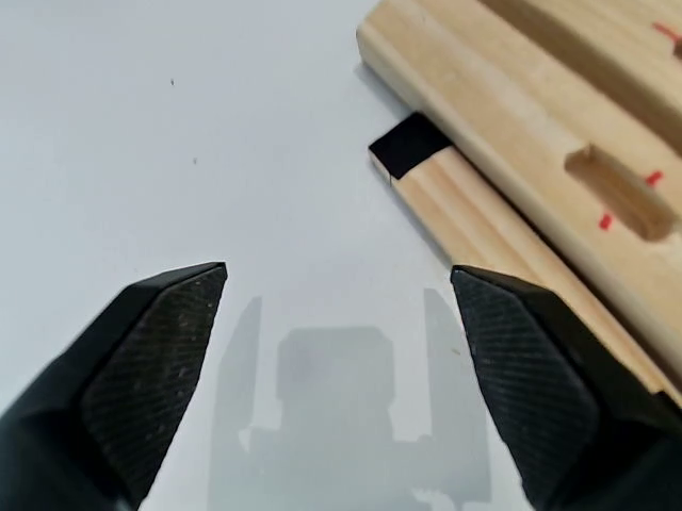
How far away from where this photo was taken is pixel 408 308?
0.403ft

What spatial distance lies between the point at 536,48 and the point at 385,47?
5.7 cm

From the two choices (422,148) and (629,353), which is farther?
(422,148)

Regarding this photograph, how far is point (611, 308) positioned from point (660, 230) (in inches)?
1.08

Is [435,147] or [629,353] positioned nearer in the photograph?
[629,353]

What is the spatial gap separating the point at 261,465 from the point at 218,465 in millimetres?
19

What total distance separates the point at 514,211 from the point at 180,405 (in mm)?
122

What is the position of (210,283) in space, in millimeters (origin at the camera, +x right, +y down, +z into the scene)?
(-36, 6, 90)

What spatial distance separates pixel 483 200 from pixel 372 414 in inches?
3.53

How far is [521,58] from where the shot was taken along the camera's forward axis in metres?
0.118

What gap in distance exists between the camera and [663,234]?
0.096m

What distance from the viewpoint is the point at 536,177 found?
110 mm

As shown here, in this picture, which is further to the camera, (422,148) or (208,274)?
(422,148)

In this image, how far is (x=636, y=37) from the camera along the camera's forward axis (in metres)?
0.103

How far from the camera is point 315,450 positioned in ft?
0.400

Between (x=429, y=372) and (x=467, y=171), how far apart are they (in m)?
0.077

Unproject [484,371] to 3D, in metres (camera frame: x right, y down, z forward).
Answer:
(0.037, 0.027, 0.081)

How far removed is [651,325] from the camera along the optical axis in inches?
3.83

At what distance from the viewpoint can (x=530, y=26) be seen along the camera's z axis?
0.119 meters

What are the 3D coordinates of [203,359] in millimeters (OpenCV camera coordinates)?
(-37, 26, 87)

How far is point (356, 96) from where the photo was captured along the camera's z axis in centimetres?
14.7
